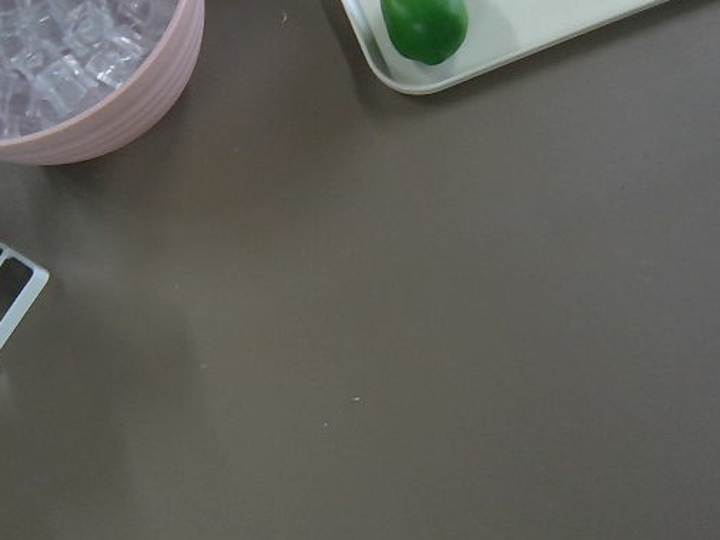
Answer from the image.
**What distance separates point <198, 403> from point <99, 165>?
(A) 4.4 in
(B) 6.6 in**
B

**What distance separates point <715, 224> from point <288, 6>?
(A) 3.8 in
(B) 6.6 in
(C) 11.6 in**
C

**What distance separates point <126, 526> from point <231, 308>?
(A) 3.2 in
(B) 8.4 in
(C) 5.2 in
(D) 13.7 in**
C

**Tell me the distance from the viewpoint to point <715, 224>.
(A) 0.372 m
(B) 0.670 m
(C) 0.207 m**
A

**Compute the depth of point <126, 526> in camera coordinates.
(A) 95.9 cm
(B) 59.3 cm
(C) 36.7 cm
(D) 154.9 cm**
C

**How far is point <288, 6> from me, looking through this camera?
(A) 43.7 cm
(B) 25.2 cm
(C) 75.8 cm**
A

